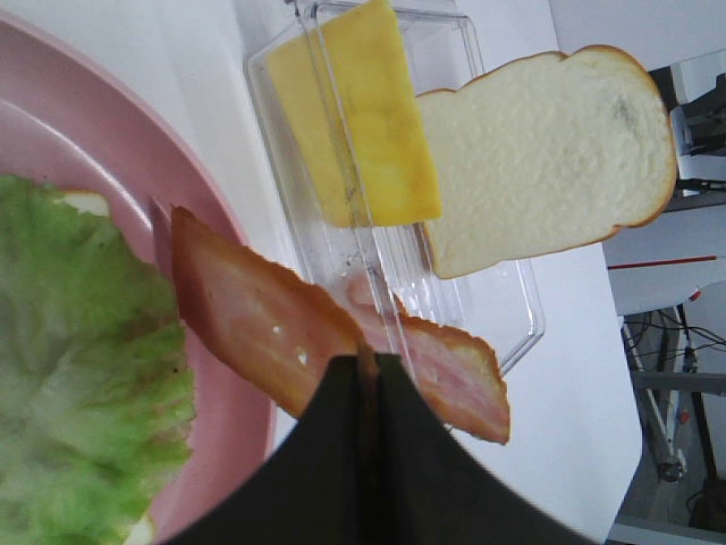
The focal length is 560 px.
Compared with the spot at (131, 235), is the spot at (588, 439) closer to the camera? Reply YES or NO.
NO

What is the direct line distance between the spot at (588, 439) and the spot at (191, 50) in cm? Roughly is fine.
The spot at (191, 50) lies at a distance from the spot at (588, 439) of about 45 cm.

Kindly provide the distance between the spot at (311, 517) and the spot at (318, 435). Report lengths in cm. Roughly is fine.
The spot at (311, 517) and the spot at (318, 435) sit about 2 cm from each other.

Depth to the spot at (564, 432), please. Report lengths in cm. Roughly is fine.
As far as I can tell, the spot at (564, 432) is 46 cm from the camera.

Tell me the distance from the camera to the spot at (318, 435). Report lengths in cm. Roughly is fine.
The image puts the spot at (318, 435) at a depth of 8 cm.

